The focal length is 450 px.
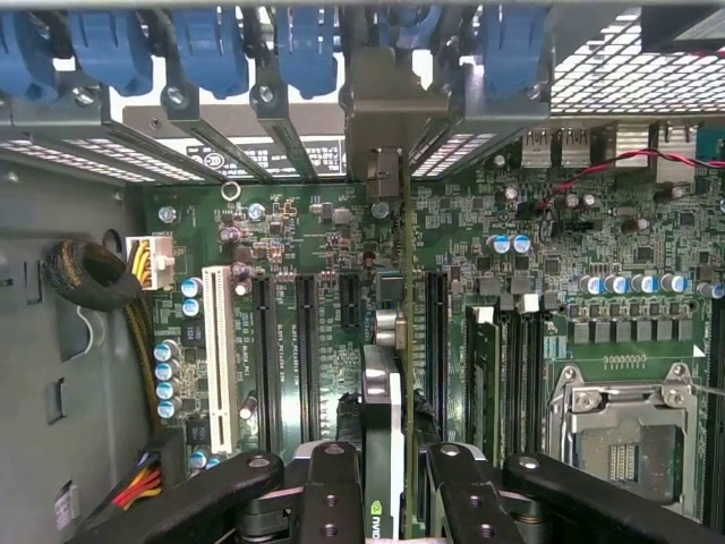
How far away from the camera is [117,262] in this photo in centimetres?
18.0

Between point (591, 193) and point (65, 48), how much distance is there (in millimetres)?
211

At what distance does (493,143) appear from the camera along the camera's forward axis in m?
0.129

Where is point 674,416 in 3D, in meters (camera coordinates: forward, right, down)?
(0.220, 0.156, 0.070)

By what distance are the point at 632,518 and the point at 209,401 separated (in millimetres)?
185

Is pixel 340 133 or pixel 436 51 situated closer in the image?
pixel 436 51

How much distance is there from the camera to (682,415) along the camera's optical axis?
220mm

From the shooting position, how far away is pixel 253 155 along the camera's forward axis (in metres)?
0.155

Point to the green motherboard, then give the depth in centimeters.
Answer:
[307, 238], 21.1 centimeters

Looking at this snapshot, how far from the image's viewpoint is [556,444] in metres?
0.220

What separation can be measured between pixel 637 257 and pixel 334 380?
15.9 cm

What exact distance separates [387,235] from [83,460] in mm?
156

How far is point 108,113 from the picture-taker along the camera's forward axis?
0.101 meters

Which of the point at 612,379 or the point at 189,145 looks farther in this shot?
the point at 612,379

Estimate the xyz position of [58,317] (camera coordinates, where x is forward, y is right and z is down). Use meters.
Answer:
(0.157, -0.108, 0.014)

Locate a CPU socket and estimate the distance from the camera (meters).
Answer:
(623, 425), 0.220 meters

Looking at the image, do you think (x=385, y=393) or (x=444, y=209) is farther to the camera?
(x=444, y=209)

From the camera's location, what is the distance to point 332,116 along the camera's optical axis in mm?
112

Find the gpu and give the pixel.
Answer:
(384, 380)

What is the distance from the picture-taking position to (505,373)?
21.8cm
